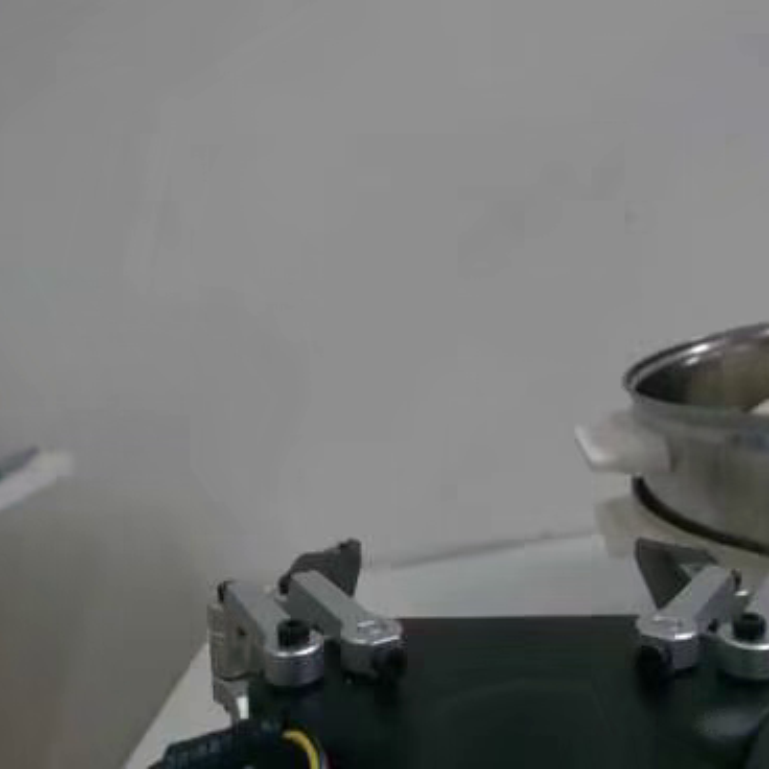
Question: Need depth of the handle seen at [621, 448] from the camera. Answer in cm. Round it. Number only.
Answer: 40

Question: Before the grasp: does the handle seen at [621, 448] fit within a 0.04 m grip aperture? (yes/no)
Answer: no

